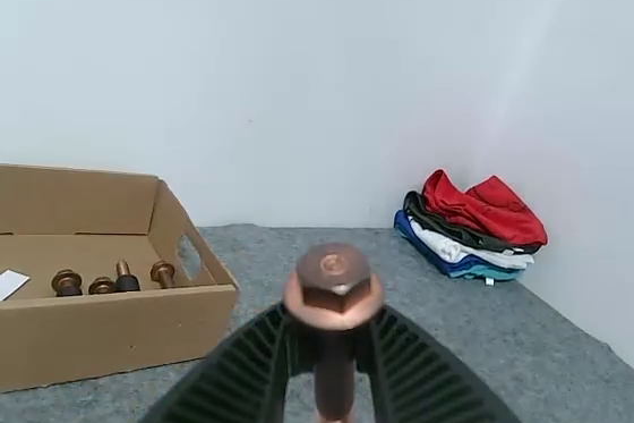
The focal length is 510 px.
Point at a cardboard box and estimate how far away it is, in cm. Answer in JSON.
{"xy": [76, 219], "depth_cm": 47.1}
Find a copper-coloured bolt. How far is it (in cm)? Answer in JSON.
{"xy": [333, 293], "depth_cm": 11.3}
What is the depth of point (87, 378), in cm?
34.5
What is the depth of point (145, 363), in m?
0.367
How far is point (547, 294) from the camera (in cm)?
76.2
